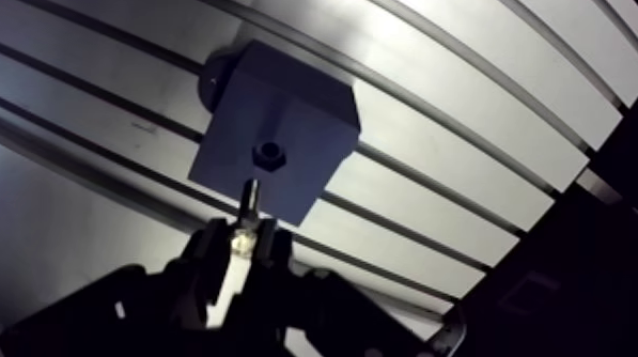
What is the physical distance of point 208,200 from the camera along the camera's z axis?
332mm

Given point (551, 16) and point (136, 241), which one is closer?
point (551, 16)

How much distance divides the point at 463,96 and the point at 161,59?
0.704ft

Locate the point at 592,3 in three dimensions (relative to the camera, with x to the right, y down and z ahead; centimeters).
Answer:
(19.9, -13.0, 23.0)

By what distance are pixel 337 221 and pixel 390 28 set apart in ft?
0.528

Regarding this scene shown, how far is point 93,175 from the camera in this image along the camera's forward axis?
1.028ft

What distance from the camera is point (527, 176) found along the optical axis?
1.047 feet

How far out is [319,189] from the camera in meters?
0.236

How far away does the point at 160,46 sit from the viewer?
0.265 m

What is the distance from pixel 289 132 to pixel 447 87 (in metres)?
0.126

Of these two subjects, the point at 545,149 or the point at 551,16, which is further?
the point at 545,149

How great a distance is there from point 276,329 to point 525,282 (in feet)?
6.521

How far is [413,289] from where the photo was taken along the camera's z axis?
38.1 centimetres

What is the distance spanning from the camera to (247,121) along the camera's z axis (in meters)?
0.213

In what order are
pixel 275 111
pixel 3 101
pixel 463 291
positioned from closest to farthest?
pixel 275 111, pixel 3 101, pixel 463 291

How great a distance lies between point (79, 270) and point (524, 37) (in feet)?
1.460

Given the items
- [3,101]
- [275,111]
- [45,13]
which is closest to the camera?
[275,111]

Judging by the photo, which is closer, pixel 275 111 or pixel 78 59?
pixel 275 111

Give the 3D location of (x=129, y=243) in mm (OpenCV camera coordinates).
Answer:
(-168, 57, 334)

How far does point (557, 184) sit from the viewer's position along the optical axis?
1.031 ft

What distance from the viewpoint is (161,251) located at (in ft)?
1.113

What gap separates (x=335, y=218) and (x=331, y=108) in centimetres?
13.4

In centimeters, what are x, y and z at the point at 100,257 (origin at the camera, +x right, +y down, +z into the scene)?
(-20.7, 7.3, 34.5)
